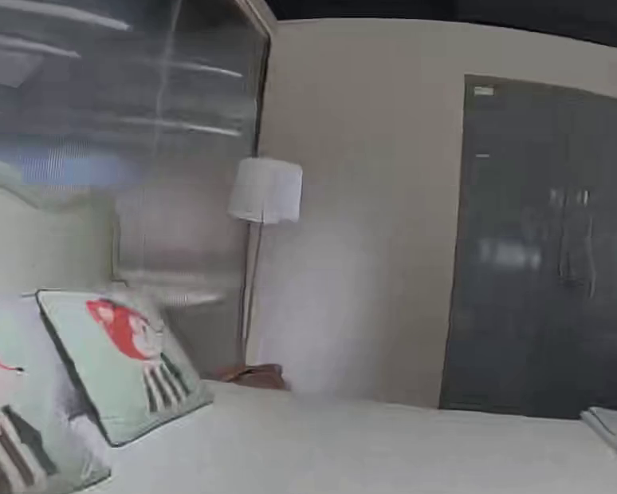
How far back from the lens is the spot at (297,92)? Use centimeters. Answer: 313.7 centimeters.
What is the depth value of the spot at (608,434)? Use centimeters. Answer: 95.4 centimeters.
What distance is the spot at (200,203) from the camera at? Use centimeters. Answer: 241.1 centimeters.
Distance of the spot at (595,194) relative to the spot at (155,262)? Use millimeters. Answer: 2687 millimeters.
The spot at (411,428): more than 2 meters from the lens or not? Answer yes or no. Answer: No.
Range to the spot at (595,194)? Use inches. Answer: 103.0 inches.
